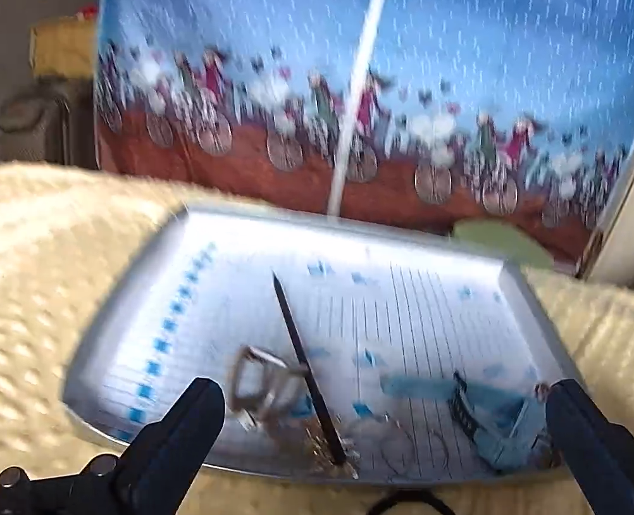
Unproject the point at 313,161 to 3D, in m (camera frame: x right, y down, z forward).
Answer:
(-0.013, -0.235, 0.936)

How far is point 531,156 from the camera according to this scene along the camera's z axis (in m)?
0.820

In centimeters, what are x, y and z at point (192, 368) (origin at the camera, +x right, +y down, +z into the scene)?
(-8.8, 7.5, 25.3)

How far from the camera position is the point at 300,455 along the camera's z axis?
0.209m

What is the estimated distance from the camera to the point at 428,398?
25.6 centimetres

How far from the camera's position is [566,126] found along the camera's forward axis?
2.500 feet

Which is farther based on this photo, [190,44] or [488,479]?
[190,44]

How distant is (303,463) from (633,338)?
1.233 ft

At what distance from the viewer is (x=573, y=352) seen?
300 millimetres

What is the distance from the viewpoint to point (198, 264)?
34.6cm

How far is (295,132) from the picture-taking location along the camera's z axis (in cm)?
89.8

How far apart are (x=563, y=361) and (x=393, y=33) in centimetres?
75.3

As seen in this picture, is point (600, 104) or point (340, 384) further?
point (600, 104)

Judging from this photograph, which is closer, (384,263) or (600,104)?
(384,263)

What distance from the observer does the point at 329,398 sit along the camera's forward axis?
249 mm

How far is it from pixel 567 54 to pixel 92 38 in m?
1.404

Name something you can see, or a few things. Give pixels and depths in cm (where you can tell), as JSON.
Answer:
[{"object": "light blue watch", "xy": [493, 419], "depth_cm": 21.4}, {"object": "silver tray", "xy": [106, 337], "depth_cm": 24.6}, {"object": "metal watch band", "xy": [265, 388]}, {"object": "black stick", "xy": [305, 368], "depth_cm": 25.5}]

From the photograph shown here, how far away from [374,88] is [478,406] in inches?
29.27
